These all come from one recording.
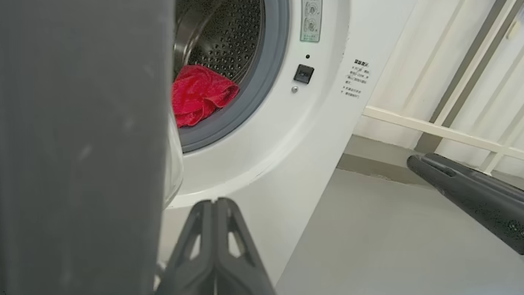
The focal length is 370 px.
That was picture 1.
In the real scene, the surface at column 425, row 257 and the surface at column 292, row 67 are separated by 0.84 m, point to point.
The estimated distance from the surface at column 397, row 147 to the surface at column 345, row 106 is 1.23 m.
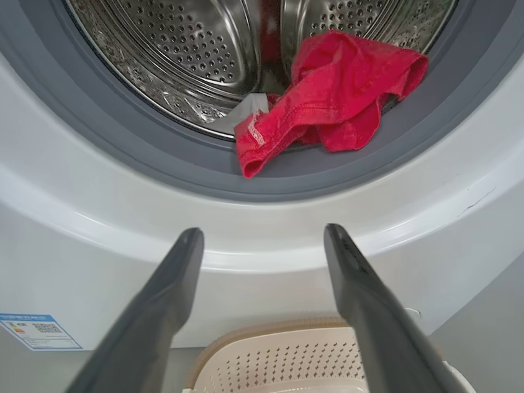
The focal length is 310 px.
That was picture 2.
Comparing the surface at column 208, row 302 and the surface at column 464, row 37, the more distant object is the surface at column 208, row 302.
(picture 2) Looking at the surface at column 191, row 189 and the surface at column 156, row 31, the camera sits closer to the surface at column 191, row 189.
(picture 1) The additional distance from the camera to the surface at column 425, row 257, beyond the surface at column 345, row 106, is 0.58 m.
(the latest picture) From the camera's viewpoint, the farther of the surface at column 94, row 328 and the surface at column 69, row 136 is the surface at column 94, row 328.
